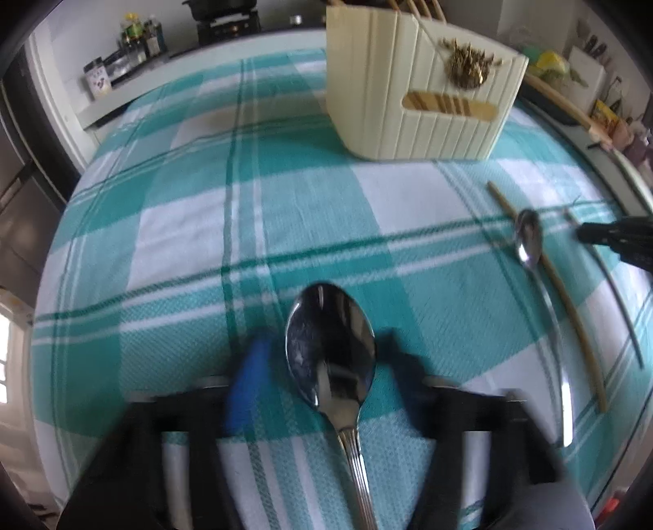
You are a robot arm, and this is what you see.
Q1. I'd like the distance from the camera to the spot at 279,420. Roughly is fine.
A1. It's about 10 cm away.

Q2. distance from camera to the spot at 113,263? Roughly is fine.
A2. Roughly 14 cm.

Q3. I'd like the distance from the camera to the spot at 524,211. Roughly is fine.
A3. I'd estimate 14 cm.

Q4. Distance from camera to the spot at 298,69 minus distance to the spot at 497,391: what is it? Roughly is fine.
A4. by 23 cm

Q5. Any idea how far the spot at 172,138 is from the spot at 113,263? Roughly is fine.
A5. Roughly 17 cm.

Q6. How far is the spot at 483,325 from me, looking through this camera? Roughly is fine.
A6. It's roughly 12 cm from the lens.

Q7. From the camera's point of view, is the spot at 172,138 more than 60 cm away? (Y/N)
A7. N.

Q8. Next, the distance between the spot at 483,325 and the spot at 497,391. Roughly is fine.
A8. They're about 4 cm apart.

